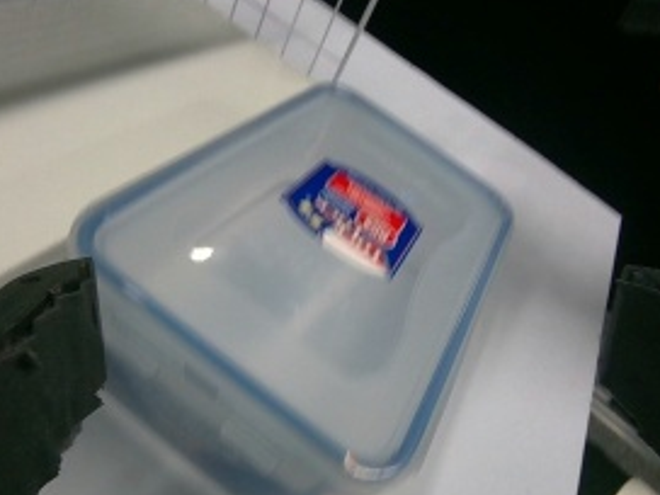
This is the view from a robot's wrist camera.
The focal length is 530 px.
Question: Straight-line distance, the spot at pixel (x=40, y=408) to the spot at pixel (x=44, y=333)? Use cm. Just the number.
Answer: 1.0

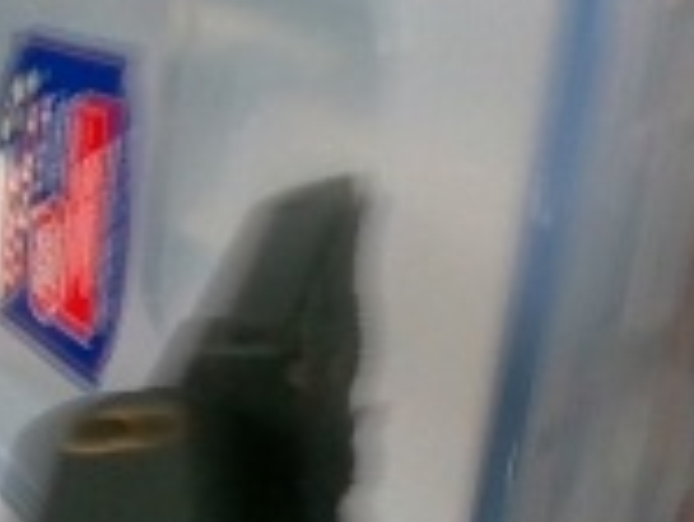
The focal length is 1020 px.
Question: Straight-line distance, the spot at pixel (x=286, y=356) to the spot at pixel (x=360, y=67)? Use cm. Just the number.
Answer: 3.8

